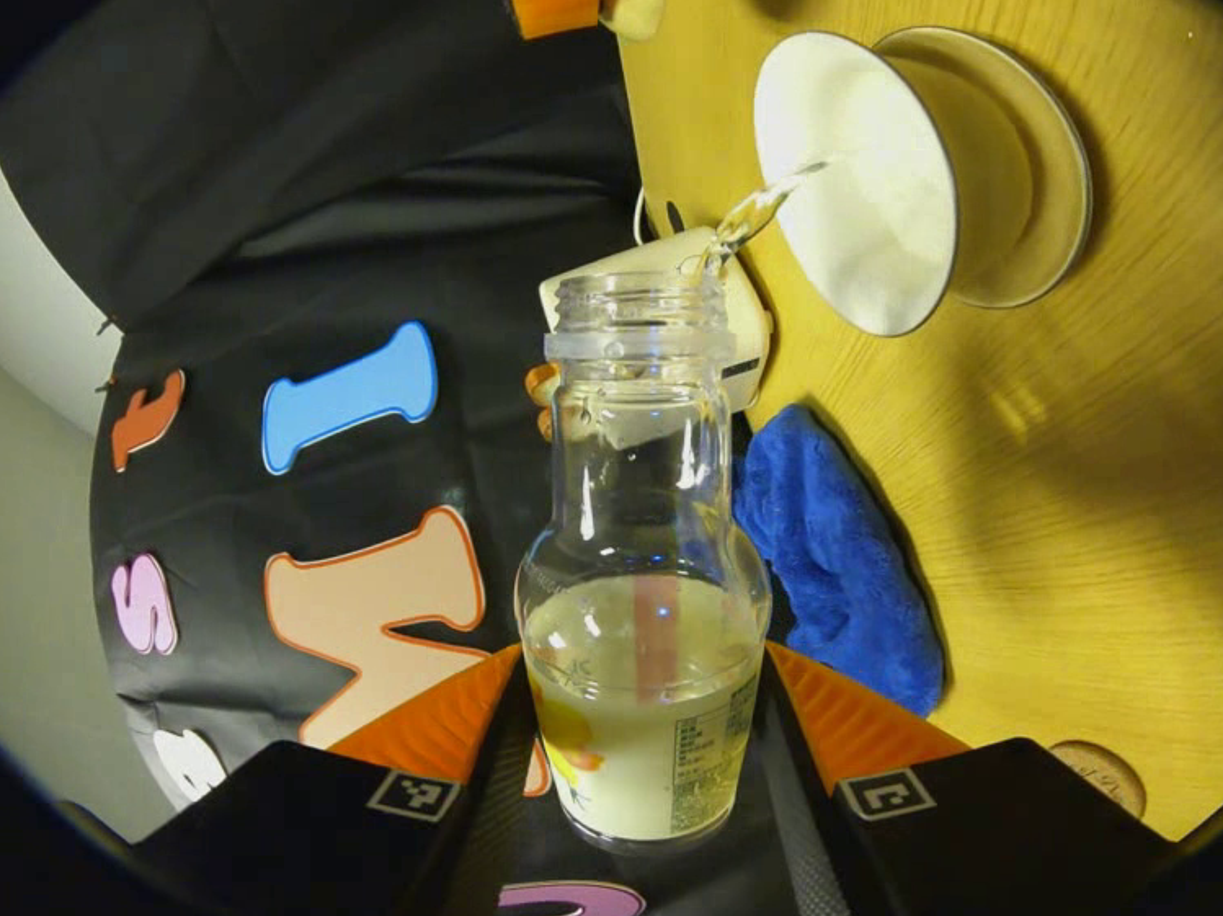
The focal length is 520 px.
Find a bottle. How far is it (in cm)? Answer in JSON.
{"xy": [639, 593], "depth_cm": 9.9}
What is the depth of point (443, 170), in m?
0.62
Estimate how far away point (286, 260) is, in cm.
64.9
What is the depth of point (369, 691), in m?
0.43
